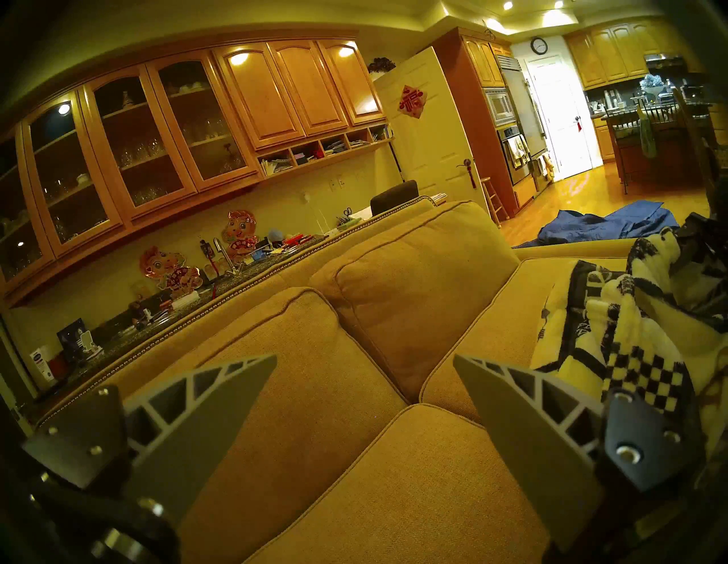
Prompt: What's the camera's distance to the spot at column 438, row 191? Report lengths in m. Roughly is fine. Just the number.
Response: 2.8

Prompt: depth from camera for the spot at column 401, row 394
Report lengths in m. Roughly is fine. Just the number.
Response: 0.6

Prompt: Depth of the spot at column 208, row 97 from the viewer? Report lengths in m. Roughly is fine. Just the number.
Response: 1.6

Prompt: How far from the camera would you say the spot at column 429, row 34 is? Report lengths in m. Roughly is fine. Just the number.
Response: 2.7

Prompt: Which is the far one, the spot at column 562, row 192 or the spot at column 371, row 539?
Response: spot at column 562, row 192

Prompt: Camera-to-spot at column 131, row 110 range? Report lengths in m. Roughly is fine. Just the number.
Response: 1.3

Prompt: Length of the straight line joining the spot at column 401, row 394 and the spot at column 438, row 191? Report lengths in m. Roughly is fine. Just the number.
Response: 2.6

